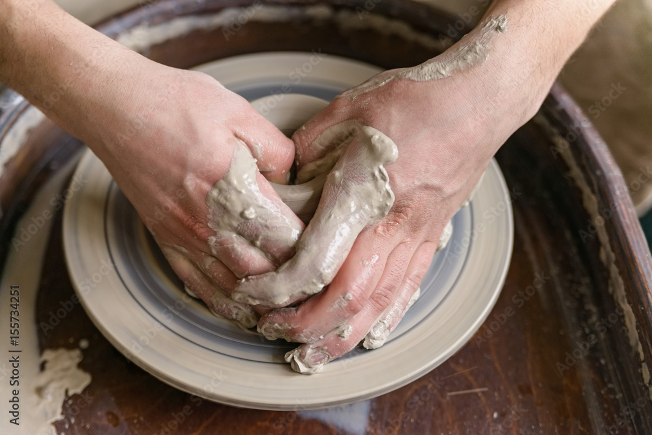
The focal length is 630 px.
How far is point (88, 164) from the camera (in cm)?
47.5
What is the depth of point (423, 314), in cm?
42.6
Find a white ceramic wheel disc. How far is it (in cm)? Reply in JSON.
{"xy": [249, 356], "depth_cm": 40.4}
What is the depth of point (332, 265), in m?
0.371
